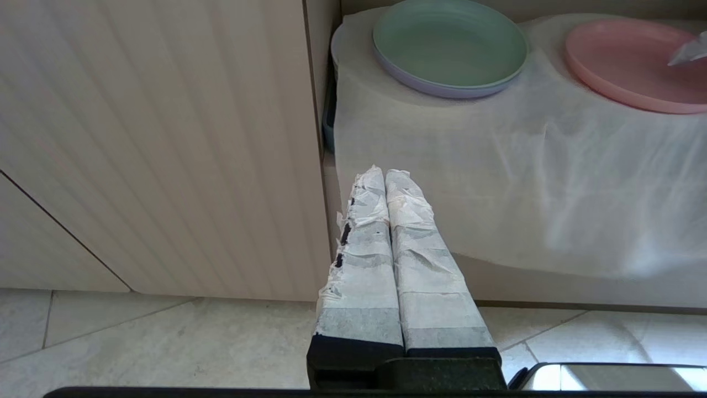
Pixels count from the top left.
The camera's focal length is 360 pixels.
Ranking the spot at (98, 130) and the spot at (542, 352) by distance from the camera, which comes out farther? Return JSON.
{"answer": "spot at (542, 352)"}

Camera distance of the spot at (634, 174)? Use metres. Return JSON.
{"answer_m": 0.430}

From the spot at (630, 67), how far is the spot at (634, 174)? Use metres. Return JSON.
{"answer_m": 0.151}

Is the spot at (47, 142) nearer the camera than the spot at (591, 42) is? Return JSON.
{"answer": true}

